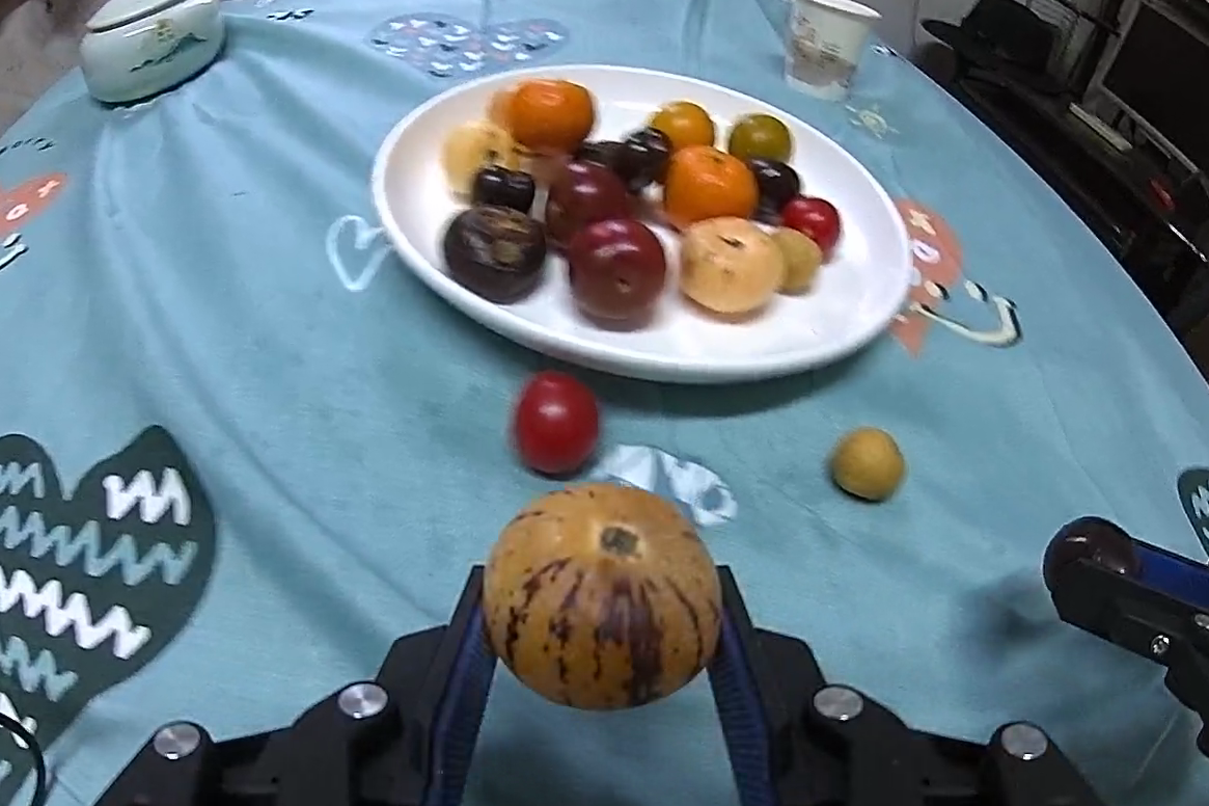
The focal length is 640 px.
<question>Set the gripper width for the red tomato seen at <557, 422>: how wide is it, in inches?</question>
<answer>Best guess: 1.1 in.</answer>
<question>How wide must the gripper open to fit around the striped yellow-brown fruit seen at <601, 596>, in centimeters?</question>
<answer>roughly 3.8 cm</answer>
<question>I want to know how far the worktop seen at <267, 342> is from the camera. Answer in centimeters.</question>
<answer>I'd say 23.6 cm.</answer>
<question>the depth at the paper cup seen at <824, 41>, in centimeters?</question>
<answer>41.0 cm.</answer>
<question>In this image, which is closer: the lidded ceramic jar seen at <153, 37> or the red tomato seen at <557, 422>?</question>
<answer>The red tomato is closer.</answer>
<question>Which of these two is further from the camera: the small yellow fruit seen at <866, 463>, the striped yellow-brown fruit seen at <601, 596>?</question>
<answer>The small yellow fruit.</answer>
